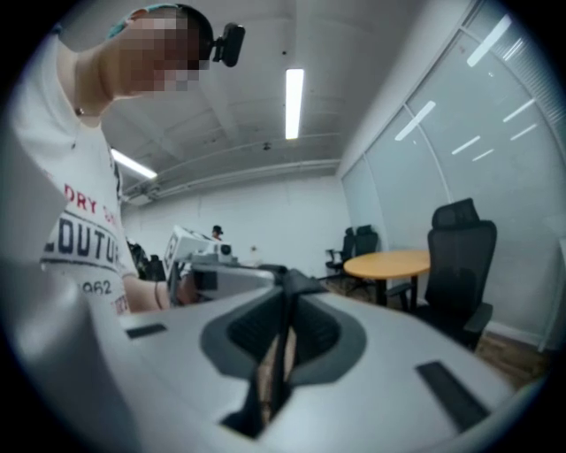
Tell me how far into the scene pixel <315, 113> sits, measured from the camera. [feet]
About 7.5 feet.
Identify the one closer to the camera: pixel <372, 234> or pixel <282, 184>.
Pixel <372, 234>.
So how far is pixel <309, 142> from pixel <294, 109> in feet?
About 5.1 feet.
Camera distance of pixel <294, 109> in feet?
About 4.8 feet.
